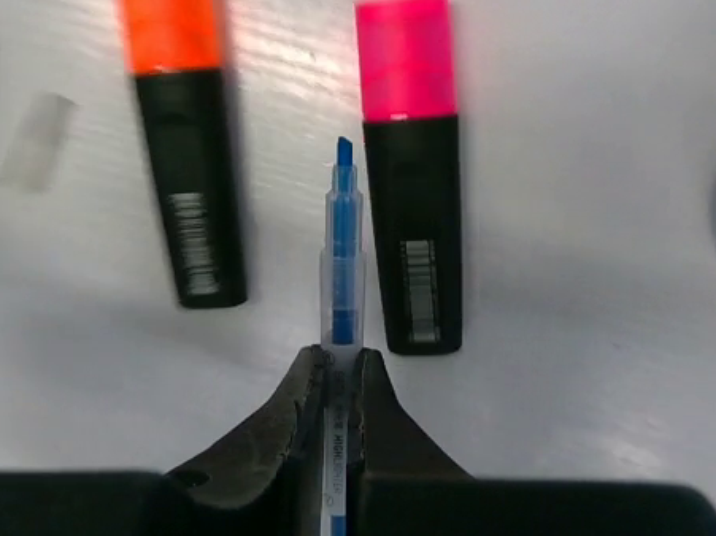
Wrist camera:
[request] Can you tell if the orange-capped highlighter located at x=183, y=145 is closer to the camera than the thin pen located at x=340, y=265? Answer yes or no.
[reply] no
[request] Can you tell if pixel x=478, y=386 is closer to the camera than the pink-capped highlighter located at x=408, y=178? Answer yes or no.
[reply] no
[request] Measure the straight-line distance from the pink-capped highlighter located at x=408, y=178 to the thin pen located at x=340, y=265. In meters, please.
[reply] 0.056 m
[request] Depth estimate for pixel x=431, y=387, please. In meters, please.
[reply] 0.210 m
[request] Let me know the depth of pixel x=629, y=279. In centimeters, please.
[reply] 19.3 cm
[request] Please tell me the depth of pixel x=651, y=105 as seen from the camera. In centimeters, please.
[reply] 18.0 cm
